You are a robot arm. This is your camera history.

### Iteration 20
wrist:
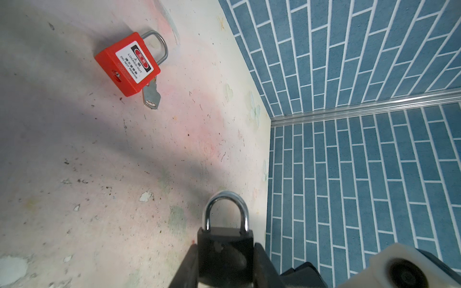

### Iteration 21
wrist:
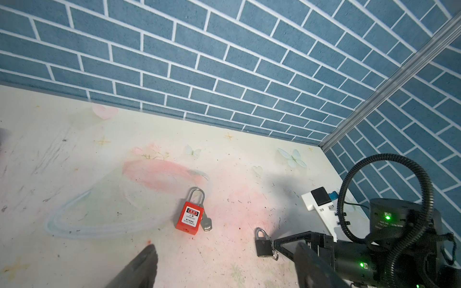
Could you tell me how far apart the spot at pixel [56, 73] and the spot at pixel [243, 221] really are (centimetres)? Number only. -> 53.7
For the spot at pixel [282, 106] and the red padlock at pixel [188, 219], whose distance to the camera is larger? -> spot at pixel [282, 106]
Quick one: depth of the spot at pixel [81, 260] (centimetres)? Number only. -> 22.8
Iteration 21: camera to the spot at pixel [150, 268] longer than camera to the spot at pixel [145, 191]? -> Nope.
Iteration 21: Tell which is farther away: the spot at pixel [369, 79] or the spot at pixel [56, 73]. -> spot at pixel [369, 79]
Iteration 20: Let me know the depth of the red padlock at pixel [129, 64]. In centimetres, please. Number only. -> 15.3
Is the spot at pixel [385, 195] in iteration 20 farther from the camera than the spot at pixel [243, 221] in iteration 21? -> Yep.
